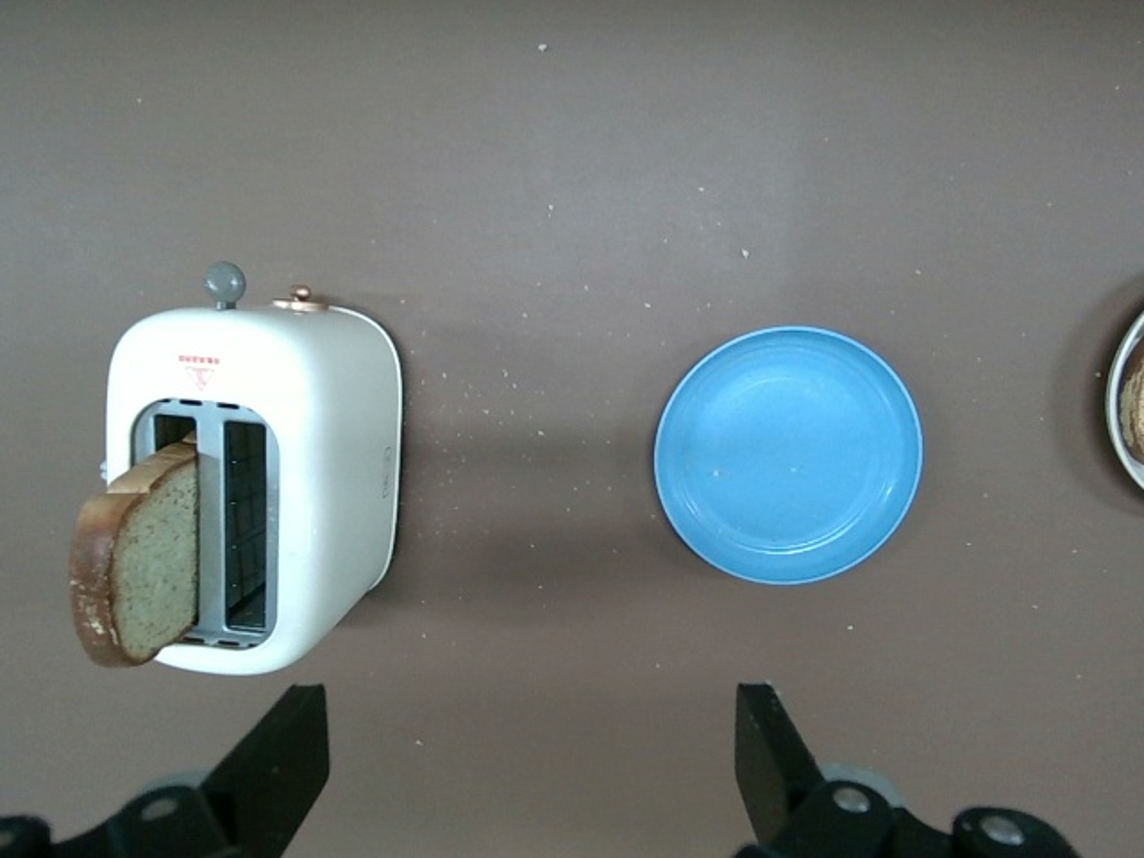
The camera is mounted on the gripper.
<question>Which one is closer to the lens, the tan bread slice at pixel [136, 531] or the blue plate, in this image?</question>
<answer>The tan bread slice</answer>
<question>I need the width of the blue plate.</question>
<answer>7.9 inches</answer>
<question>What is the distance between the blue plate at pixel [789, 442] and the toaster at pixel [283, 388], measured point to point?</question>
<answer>14.2 inches</answer>
